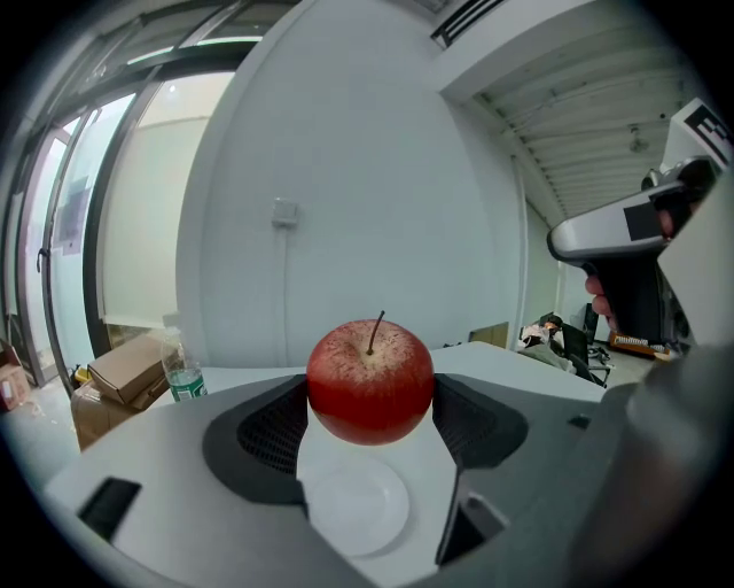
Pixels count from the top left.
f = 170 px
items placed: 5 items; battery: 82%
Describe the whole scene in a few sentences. A gripper holds a red apple above a white table with a round white plate on it. A clear bottle with a green label and some cardboard boxes are on the left, near tall glass doors. On the right, a hand grips another handheld device, with a cluttered area in the background.
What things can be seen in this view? Apple, gripper, white plate, table, bottle, cardboard boxes, glass doors, handheld device
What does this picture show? It shows a red apple held between the jaws of a gripper over a white table with a plate.
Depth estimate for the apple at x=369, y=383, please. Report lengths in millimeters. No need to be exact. ~68 millimetres
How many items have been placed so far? So far, 5 items have been placed.
